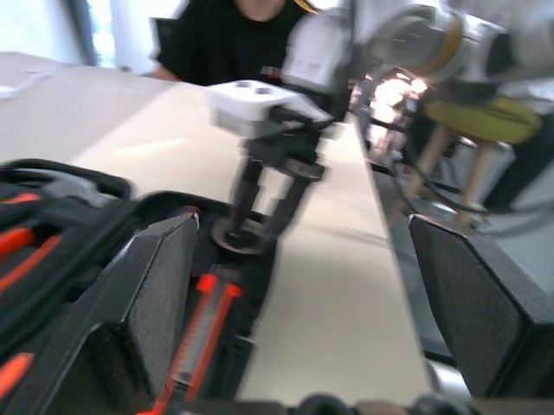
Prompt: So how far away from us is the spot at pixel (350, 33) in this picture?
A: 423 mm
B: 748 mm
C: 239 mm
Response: C

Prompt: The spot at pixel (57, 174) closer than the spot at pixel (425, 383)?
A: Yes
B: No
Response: B

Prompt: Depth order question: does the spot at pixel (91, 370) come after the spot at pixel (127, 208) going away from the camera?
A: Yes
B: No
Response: B

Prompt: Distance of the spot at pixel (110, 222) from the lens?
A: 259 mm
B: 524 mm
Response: A

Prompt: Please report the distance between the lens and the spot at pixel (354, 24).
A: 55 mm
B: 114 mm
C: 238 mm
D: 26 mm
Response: C

